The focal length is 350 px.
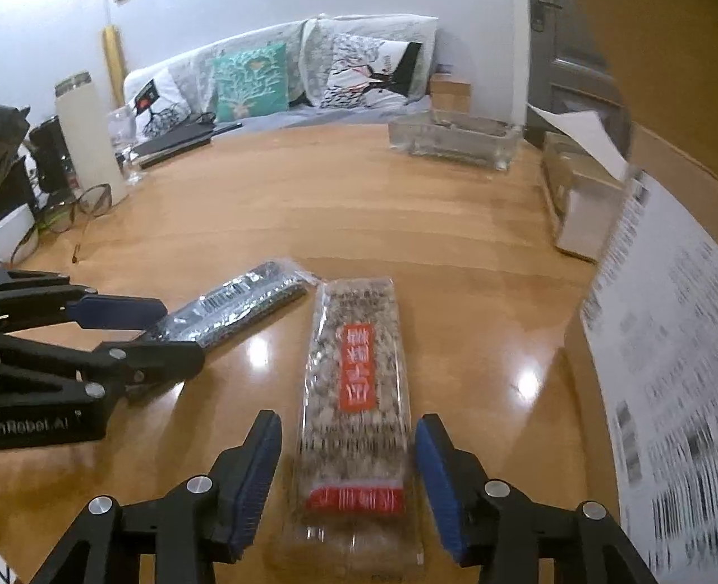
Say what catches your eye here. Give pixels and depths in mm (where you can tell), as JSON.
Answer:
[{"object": "red label", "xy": [359, 406], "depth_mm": 122}, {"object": "cup", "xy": [11, 238]}, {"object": "white bottle", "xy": [87, 131], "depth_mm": 320}, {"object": "dark pack", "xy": [238, 305], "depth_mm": 181}]

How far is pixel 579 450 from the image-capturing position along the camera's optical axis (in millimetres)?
112

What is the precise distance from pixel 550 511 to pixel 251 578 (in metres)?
0.096

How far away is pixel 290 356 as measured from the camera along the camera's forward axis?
0.531 ft

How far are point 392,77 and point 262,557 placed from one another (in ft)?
5.137

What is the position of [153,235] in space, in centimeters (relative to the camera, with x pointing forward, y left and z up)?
(28.6, 19.4, 6.0)

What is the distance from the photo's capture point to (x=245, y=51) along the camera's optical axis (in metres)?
1.299

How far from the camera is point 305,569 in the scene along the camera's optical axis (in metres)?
0.086

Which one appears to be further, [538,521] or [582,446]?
[582,446]

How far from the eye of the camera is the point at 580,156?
0.718 feet

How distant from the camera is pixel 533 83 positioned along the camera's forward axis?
58.29 inches

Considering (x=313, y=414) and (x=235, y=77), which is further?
(x=235, y=77)

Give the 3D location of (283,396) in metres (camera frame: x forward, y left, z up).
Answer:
(0.143, 0.033, -0.045)

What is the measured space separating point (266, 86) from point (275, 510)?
1.660 meters

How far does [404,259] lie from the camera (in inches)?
8.79

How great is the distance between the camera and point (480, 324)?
0.173 metres

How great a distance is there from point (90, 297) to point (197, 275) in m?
0.090
